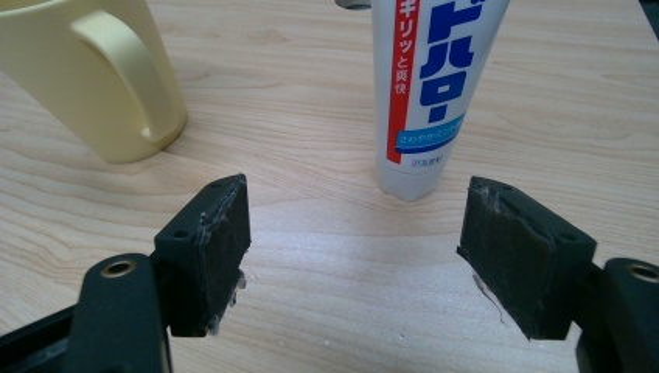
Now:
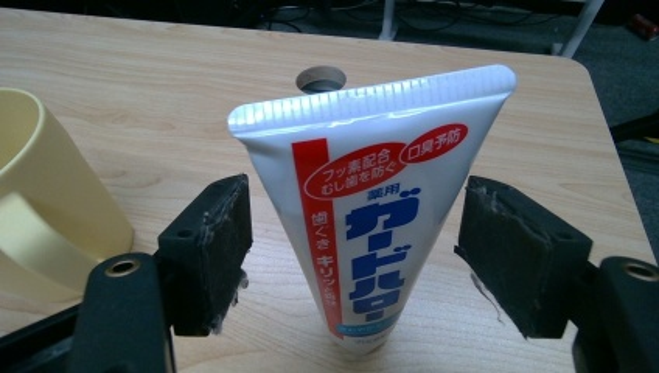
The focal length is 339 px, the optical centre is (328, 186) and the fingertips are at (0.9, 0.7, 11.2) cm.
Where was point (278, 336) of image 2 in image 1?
[330, 187]
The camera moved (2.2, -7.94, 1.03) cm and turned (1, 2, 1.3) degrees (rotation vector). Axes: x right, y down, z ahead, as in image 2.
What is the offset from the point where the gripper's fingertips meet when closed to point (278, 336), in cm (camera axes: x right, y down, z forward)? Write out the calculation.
In image 1: (330, 187)
Lens distortion: small
Without the rotation = (330, 187) rotated by (-1, -2, -1.3) degrees = (318, 193)
Parallax in y = 193 - 336 = -143 px
Pixels from centre = 193 - 186 = 7 px
Depth = (focal length * move down - pixels from centre * move ahead) / parallax = (339 * (-7.94) - 7 * 1.03) / (-143) = (-2691.66 - 7.21) / (-143) = -2698.87 / (-143) = 18.9 cm
Right of the camera = (x - centre x) * depth / focal length = (278 - 328) * 18.9 / 339 = -2.8 cm
Down from the camera = (y - centre y) * depth / focal length = (336 - 186) * 18.9 / 339 = 8.4 cm
Offset = (right, down, depth) - fingertips = (-2.8, 8.4, 18.9) - (0.9, 0.7, 11.2) = (-3.7, 7.7, 7.7) cm
Is that point where the fingertips would close? no
